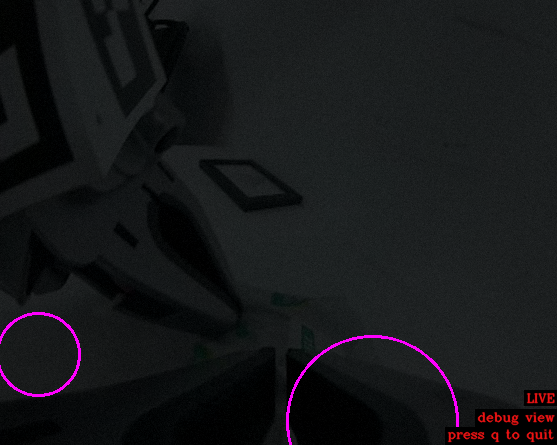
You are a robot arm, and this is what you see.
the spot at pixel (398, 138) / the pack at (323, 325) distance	23.5 centimetres
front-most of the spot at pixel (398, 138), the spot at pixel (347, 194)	The spot at pixel (398, 138)
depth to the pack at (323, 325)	16.0 centimetres
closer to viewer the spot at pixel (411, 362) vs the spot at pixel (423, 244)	The spot at pixel (411, 362)
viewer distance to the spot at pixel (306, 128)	37.3 centimetres
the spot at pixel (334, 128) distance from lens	33.6 centimetres
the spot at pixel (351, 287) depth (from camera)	27.0 centimetres
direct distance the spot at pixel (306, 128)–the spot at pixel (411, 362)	34.3 centimetres
